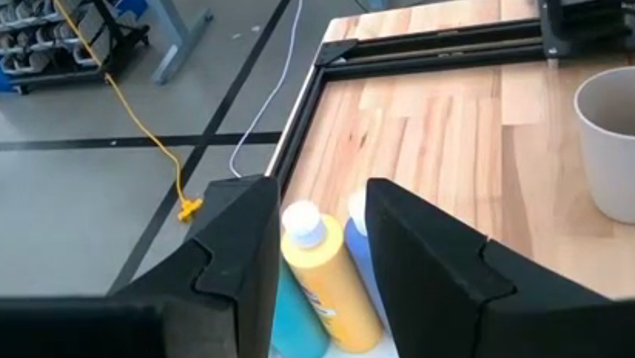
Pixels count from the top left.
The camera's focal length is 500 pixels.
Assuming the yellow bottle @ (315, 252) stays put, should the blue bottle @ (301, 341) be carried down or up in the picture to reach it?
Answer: Up.
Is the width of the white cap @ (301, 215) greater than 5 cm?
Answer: No.
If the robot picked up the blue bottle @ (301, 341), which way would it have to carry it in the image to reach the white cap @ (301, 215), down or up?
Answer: Up.
